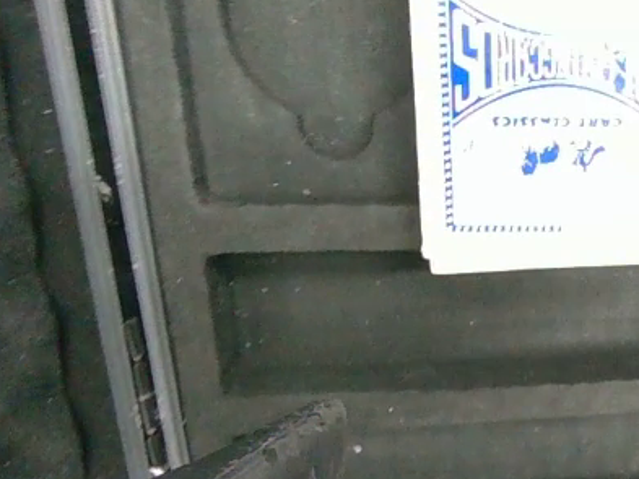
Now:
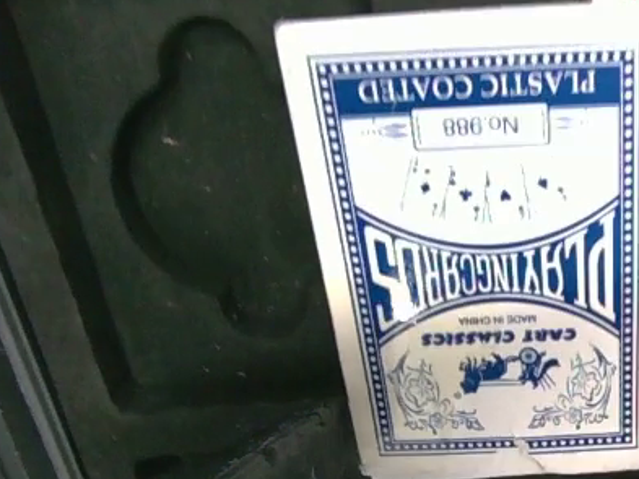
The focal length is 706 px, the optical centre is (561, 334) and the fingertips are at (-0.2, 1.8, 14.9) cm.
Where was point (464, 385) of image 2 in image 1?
[523, 167]
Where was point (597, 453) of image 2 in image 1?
[632, 242]
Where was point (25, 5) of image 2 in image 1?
out of view
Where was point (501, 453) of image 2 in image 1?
[548, 238]
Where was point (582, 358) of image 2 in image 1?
[626, 146]
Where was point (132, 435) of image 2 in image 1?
[208, 229]
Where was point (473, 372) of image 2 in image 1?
[532, 155]
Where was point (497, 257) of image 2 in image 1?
[562, 46]
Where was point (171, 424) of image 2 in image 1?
[244, 221]
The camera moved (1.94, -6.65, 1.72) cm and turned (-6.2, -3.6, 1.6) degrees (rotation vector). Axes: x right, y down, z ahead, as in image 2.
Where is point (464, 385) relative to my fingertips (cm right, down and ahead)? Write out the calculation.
Same point in image 1: (523, 167)
Lens distortion: small
Corrected for the turn = (523, 167) rotated by (6.2, 3.6, -1.6) degrees = (561, 85)
Parallax in y = 85 - 385 = -300 px
Pixels from centre = 85 - 334 = -249 px
Depth = (focal length · move down - pixels from centre · move ahead) / parallax = (706 · (-6.65) - (-249) · 1.72) / (-300) = (-4694.9 - (-428.28)) / (-300) = -4266.62 / (-300) = 14.2 cm
Right of the camera = (x - centre x) · depth / focal length = (464 - 561) · 14.2 / 706 = -2.0 cm
Down from the camera = (y - centre y) · depth / focal length = (385 - 334) · 14.2 / 706 = 1.0 cm
From the fingertips = (right, down, depth) - fingertips = (-2.0, 1.0, 14.2) - (-0.2, 1.8, 14.9) = (-1.8, -0.8, -0.7) cm
Would the fingertips close on that exact spot? maybe
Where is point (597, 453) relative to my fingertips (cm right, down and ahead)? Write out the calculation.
Same point in image 1: (632, 242)
Lens distortion: small
Corrected for the turn = (632, 242) rotated by (6.2, 3.6, -1.6) degrees = (675, 159)
Parallax in y = 159 - 453 = -294 px
Pixels from centre = 159 - 334 = -175 px
Depth = (focal length · move down - pixels from centre · move ahead) / parallax = (706 · (-6.65) - (-175) · 1.72) / (-294) = (-4694.9 - (-301)) / (-294) = -4393.9 / (-294) = 14.9 cm
Right of the camera = (x - centre x) · depth / focal length = (597 - 561) · 14.9 / 706 = 0.8 cm
Down from the camera = (y - centre y) · depth / focal length = (453 - 334) · 14.9 / 706 = 2.5 cm
From the fingertips = (right, down, depth) - fingertips = (0.8, 2.5, 14.9) - (-0.2, 1.8, 14.9) = (1.0, 0.7, 0.0) cm
Would the fingertips close on that exact spot? yes
